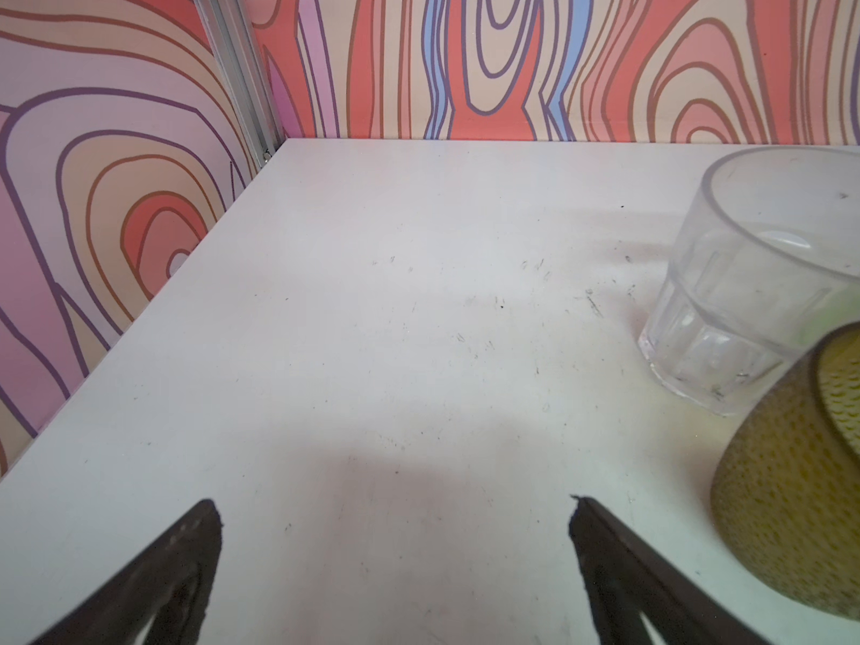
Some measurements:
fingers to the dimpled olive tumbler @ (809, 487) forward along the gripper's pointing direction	0.3 inches
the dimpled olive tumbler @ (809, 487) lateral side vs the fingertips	right
